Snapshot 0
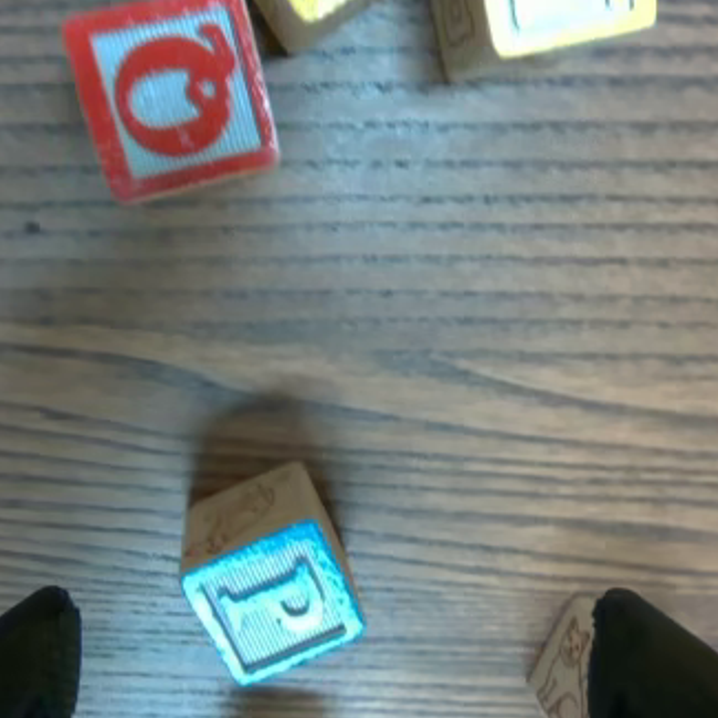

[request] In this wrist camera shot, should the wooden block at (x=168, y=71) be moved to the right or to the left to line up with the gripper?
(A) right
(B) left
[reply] A
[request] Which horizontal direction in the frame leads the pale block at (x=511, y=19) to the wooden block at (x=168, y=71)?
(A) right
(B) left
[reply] B
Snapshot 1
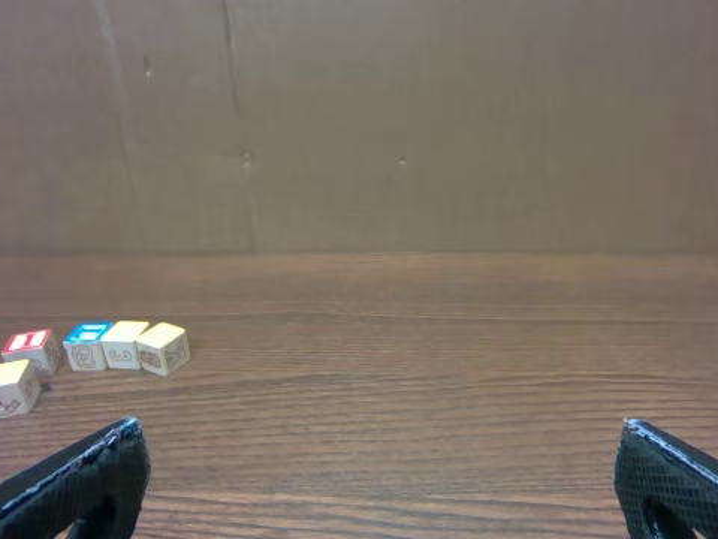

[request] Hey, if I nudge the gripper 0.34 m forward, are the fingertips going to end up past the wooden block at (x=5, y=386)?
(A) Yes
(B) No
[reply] A
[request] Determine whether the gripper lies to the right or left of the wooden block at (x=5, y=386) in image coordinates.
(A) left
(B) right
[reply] B
